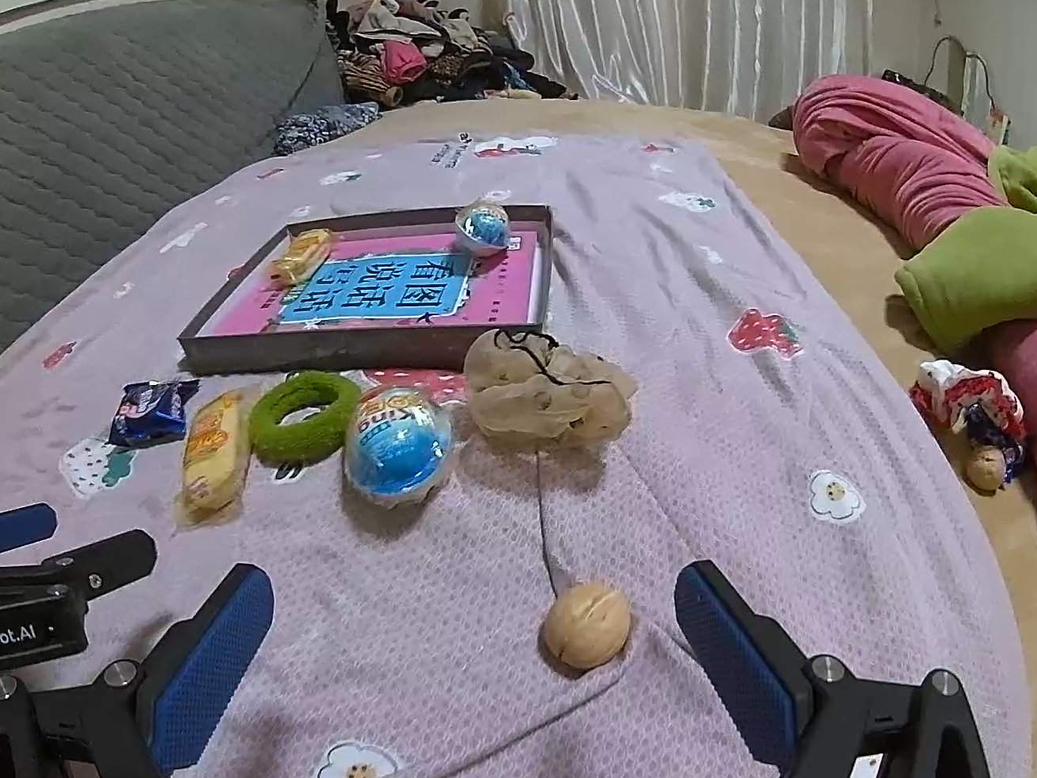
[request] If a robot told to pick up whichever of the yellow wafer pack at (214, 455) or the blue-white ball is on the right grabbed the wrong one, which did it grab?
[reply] the yellow wafer pack
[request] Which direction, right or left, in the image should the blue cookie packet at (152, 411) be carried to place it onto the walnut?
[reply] right
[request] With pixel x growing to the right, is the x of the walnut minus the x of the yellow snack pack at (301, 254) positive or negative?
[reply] positive
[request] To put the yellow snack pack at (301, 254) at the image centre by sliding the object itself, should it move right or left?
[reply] right
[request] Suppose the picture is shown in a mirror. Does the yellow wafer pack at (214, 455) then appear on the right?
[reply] yes
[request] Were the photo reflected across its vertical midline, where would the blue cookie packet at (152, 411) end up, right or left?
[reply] right
